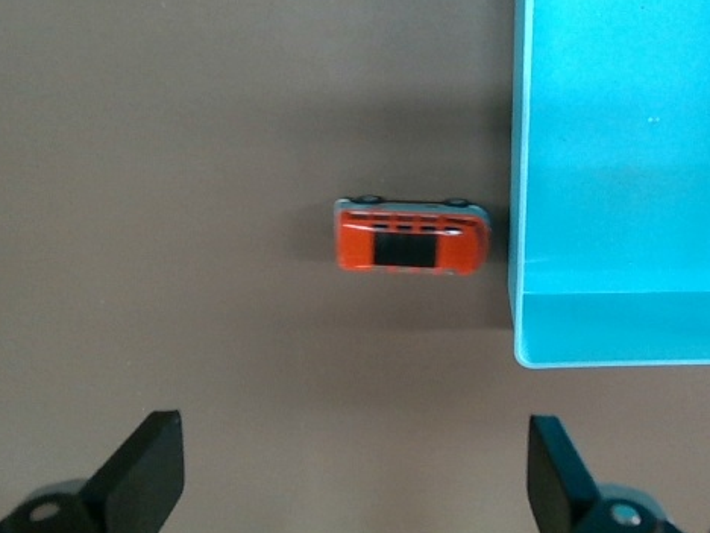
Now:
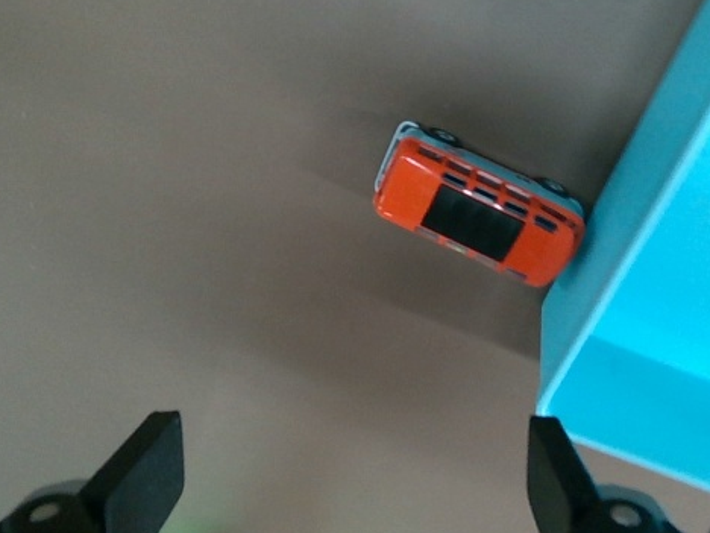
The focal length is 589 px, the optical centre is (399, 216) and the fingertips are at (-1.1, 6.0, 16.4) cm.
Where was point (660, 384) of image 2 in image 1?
[602, 309]
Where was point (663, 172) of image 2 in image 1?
[518, 163]
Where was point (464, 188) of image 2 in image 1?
[389, 228]
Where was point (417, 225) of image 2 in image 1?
[371, 265]
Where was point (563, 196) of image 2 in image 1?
[463, 206]
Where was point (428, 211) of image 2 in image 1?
[374, 254]
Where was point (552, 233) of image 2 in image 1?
[459, 234]
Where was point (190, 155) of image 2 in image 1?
[211, 280]
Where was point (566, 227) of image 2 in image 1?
[468, 226]
